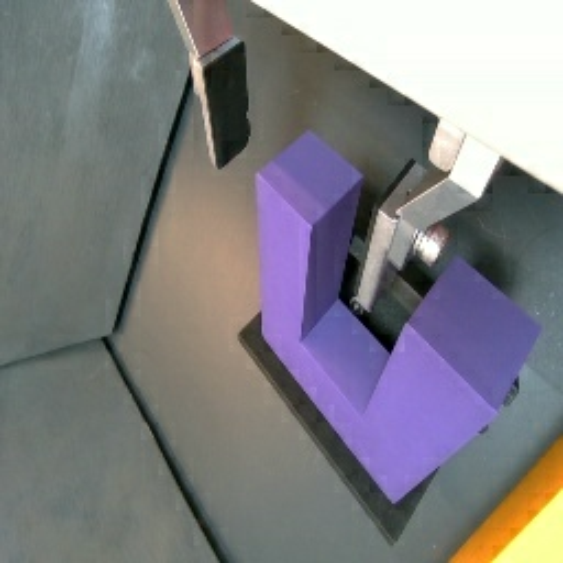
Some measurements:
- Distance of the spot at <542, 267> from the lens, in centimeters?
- Roughly 16cm.
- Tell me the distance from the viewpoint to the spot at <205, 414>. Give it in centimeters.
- Roughly 29cm.
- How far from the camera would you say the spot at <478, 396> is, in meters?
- Roughly 0.09m.
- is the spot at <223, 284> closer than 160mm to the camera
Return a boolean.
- False
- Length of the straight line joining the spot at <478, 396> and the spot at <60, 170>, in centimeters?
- Roughly 33cm.
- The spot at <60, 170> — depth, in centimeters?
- Roughly 29cm.
